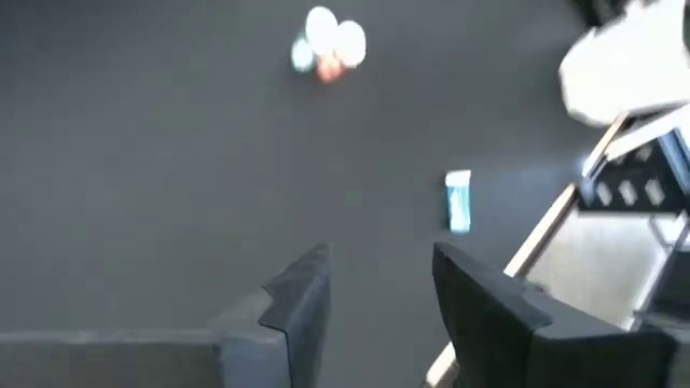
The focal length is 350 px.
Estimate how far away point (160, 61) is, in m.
0.292
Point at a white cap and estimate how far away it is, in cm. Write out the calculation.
Position in the image: (350, 39)
Opposite edges: (335, 44), (366, 44)
Apparent size = 366 - 335 = 31 px
Physical size ~ 2.8 cm
Depth = focal length * physical size / apparent size = 350 * 2.8 / 31 = 31.6 cm
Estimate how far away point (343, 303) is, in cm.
36.3
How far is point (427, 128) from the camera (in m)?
0.415
